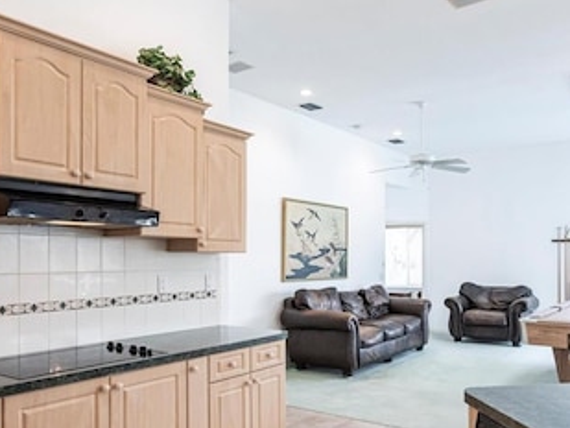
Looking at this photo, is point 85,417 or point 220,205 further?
point 220,205

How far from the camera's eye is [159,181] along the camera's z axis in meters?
2.92

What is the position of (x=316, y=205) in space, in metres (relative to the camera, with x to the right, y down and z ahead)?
(0.41, -0.09, 6.96)

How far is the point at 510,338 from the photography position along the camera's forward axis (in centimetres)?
752

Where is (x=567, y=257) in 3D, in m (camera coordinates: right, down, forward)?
(4.17, 0.65, 7.79)

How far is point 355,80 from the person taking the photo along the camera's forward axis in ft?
18.0

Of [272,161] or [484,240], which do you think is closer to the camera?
[272,161]

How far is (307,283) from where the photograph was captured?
267 inches

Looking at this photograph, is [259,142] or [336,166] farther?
[336,166]

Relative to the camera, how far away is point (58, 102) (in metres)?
2.42

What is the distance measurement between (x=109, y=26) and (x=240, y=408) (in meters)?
2.23

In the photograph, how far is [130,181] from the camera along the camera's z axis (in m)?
2.72

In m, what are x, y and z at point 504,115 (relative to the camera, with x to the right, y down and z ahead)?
(2.70, -1.19, 6.65)

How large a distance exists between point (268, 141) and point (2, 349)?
168 inches

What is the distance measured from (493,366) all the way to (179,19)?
5149mm

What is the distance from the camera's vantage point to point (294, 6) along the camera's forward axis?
391 centimetres

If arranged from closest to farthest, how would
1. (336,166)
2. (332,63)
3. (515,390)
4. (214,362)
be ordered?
(515,390) → (214,362) → (332,63) → (336,166)

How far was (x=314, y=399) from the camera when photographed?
4.90 metres

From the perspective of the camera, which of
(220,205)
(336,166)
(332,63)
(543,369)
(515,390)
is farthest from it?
(336,166)

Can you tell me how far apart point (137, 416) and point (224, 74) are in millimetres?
2362

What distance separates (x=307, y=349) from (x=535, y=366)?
2748 mm

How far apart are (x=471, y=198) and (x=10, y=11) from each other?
7.60 meters

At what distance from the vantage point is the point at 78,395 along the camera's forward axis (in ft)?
7.10
